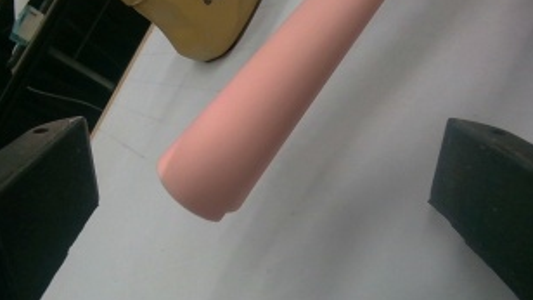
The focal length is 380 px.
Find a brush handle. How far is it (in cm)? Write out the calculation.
Position in the image: (213, 163)
Edges: (263, 45), (318, 93)
Apparent size = √((318 − 263)² + (93 − 45)²) = 73 px
Actual size ≈ 2.1 cm
Distance from the camera = focal length × actual size ÷ apparent size = 380 × 2.1 ÷ 73 = 10.9 cm
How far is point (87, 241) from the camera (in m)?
0.282
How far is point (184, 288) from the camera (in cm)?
17.1
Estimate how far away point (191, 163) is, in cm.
10.3
